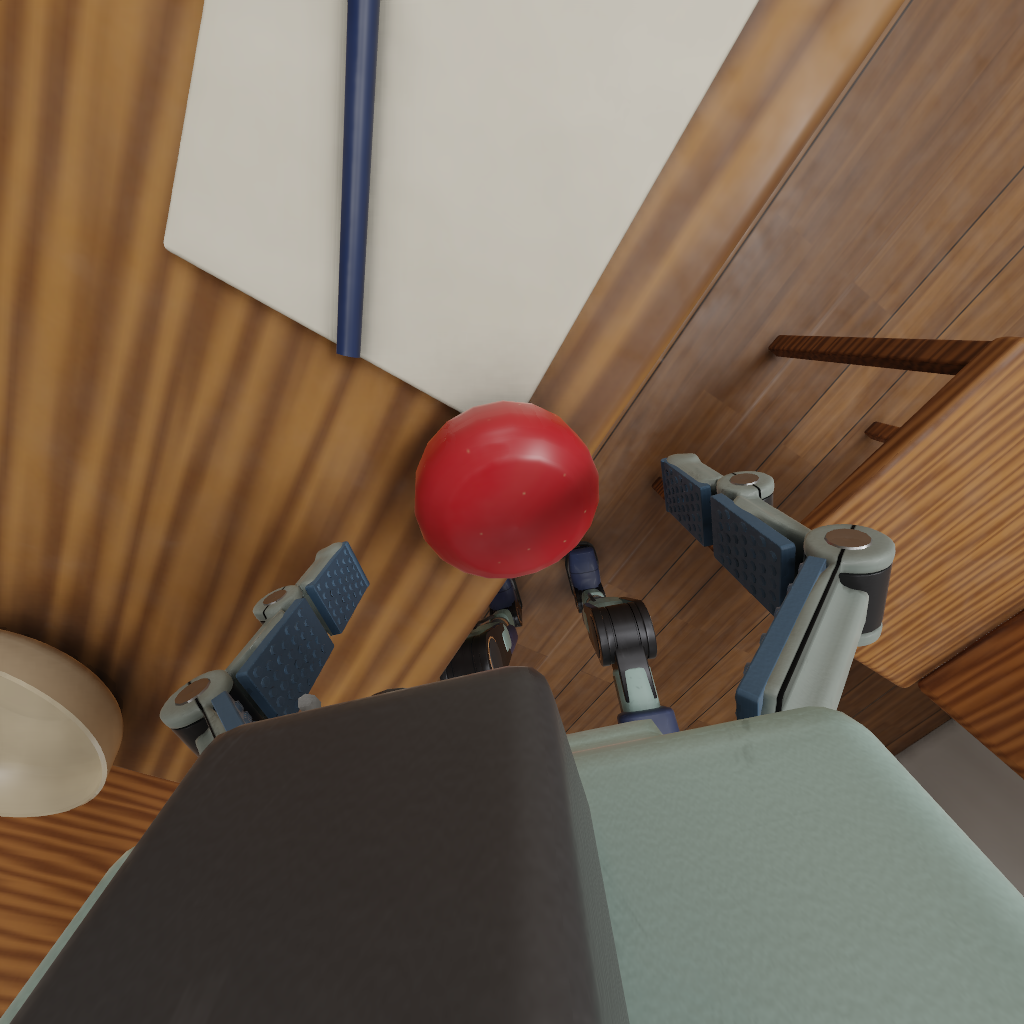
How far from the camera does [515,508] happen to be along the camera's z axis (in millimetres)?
187

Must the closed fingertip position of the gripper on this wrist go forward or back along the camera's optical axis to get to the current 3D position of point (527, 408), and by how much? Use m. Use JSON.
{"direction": "forward", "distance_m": 0.019}

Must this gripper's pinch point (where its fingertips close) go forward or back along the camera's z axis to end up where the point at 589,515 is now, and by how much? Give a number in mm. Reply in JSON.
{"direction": "forward", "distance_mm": 35}

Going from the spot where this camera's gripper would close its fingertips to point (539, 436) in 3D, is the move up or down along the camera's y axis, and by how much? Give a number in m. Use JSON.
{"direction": "up", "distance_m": 0.040}

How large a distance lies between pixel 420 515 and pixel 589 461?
0.289 ft

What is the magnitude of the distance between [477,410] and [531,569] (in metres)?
0.09

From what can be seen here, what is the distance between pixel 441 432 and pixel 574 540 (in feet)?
0.30

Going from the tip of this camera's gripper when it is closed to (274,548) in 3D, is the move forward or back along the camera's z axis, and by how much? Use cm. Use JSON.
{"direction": "forward", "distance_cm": 9.1}

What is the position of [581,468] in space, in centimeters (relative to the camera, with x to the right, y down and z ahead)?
(3.4, -2.1, 19.0)

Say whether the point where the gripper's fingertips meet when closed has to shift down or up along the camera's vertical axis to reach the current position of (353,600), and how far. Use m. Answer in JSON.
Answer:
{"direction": "down", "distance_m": 0.032}

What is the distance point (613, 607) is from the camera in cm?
67.6

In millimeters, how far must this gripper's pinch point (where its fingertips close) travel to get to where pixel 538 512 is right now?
25

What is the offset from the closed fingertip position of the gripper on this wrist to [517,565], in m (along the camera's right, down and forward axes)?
(0.006, 0.023, 0.039)

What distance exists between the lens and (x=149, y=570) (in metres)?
0.27

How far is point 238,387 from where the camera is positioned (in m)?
0.22

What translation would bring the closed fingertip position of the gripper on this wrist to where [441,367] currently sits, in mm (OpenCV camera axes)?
(-36, -84, 40)

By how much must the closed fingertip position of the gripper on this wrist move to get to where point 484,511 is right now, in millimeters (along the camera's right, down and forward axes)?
(-10, -6, 13)

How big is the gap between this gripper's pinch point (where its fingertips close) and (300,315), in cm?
15.2

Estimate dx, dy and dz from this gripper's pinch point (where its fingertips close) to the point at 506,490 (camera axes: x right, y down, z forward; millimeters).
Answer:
(0, -16, 10)

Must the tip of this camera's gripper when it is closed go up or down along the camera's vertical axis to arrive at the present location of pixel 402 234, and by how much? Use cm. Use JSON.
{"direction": "up", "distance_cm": 13.8}
